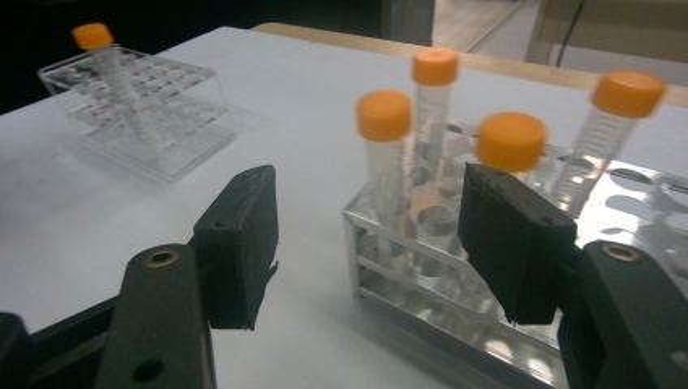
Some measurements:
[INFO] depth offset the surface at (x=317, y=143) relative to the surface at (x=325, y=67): -0.130 m
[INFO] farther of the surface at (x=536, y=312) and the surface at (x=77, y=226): the surface at (x=77, y=226)
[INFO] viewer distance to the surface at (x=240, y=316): 0.077 m
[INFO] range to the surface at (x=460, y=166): 0.183 m
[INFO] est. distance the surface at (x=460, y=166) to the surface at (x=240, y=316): 0.141 m
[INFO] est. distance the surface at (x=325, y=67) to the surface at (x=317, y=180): 0.234 m
